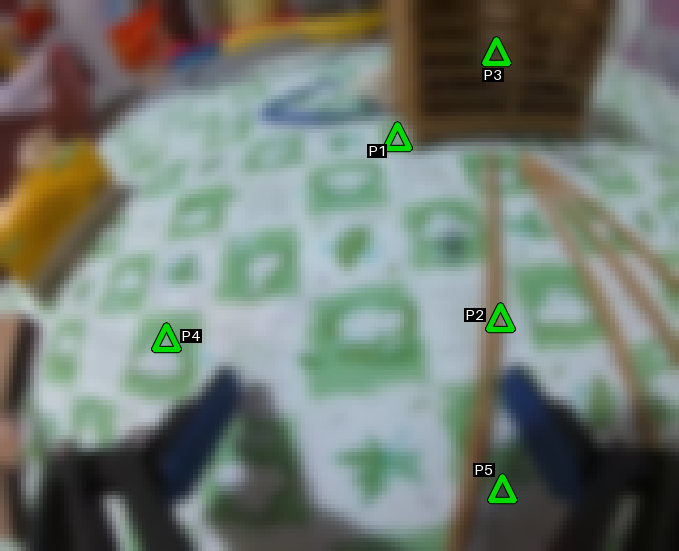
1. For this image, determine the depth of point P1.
~8.1 inches
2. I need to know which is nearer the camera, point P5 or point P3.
point P5
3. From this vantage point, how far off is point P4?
~5.5 inches
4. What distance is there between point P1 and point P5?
~8.3 inches
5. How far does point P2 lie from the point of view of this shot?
~4.8 inches
